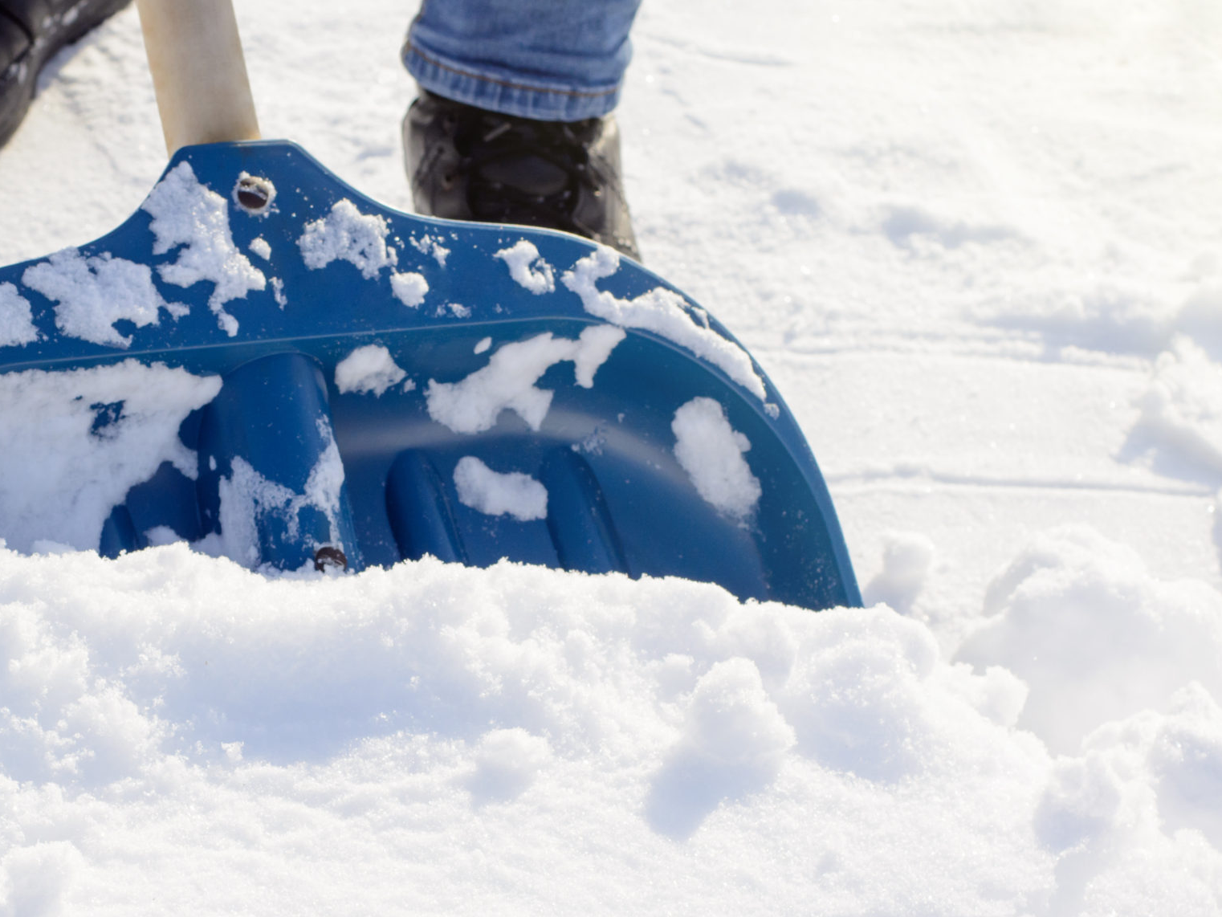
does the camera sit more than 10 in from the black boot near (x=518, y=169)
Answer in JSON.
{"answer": true}
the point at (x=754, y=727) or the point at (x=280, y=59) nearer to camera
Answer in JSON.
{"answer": "point at (x=754, y=727)"}
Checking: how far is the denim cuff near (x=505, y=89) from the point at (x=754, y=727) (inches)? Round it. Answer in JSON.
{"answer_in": 15}
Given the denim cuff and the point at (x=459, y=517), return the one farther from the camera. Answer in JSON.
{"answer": "denim cuff"}
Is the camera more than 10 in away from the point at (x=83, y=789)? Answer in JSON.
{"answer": true}
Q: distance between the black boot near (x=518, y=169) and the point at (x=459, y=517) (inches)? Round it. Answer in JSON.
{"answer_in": 8}
